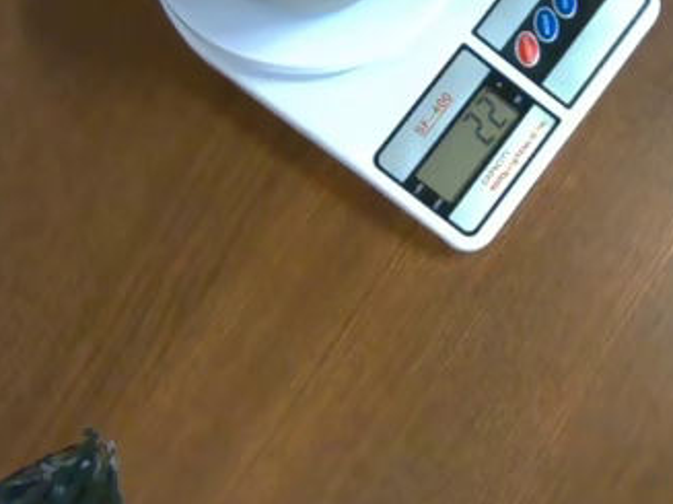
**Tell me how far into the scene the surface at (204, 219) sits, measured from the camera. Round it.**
32 centimetres

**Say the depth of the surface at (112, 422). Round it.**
32 centimetres

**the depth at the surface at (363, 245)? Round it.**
31 centimetres

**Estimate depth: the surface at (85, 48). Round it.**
34 centimetres

